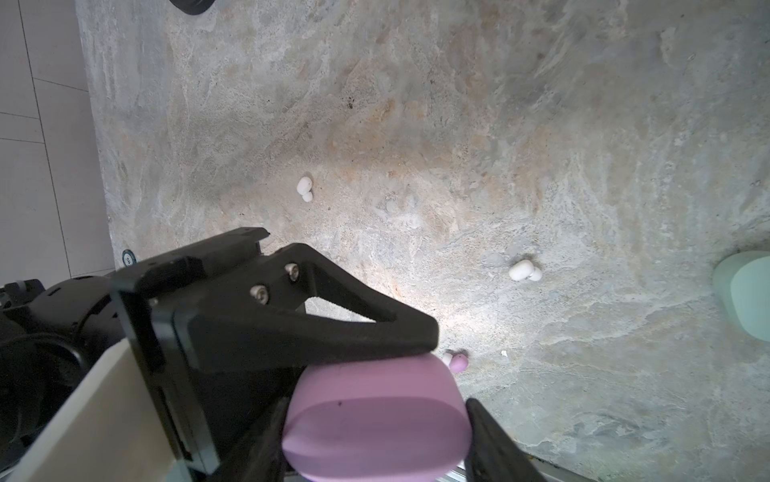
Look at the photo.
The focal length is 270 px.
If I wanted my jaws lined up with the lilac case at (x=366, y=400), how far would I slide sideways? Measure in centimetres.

left 0.2 cm

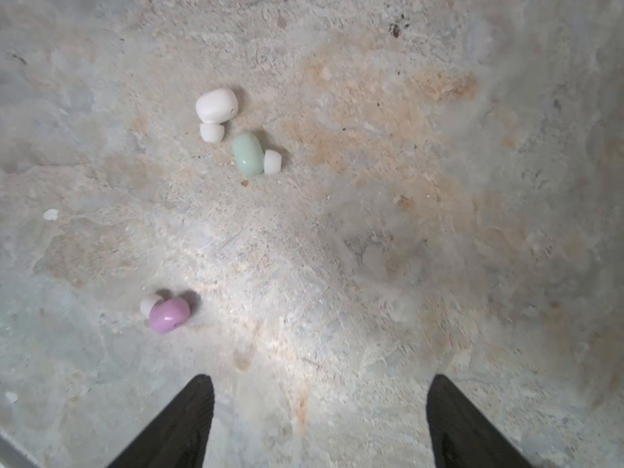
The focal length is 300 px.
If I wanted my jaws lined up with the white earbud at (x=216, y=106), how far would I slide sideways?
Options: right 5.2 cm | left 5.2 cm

left 5.2 cm

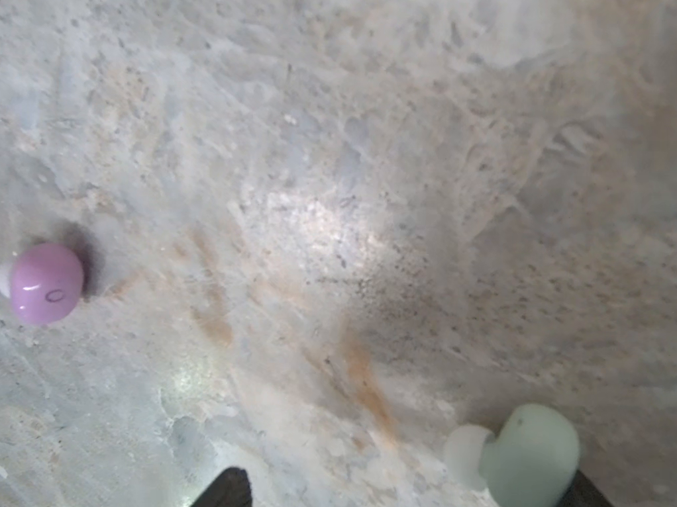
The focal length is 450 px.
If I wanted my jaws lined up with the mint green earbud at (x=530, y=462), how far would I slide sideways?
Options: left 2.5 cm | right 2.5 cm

right 2.5 cm

